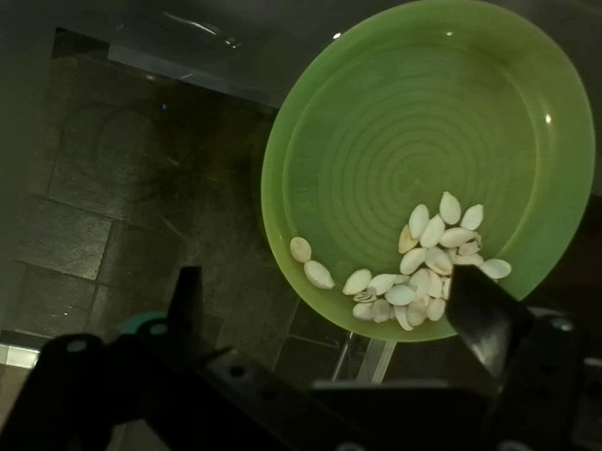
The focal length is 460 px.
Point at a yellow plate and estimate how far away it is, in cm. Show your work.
Pixel: (427, 119)
Edges: (271, 250), (583, 86)
Apparent size = sqrt((583 - 271)^2 + (250 - 86)^2) = 352 px
Real size: about 18.6 cm
Distance from the camera = focal length * real size / apparent size = 460 * 18.6 / 352 = 24.3 cm
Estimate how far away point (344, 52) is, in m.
0.237
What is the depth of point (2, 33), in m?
0.237
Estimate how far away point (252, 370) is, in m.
0.092
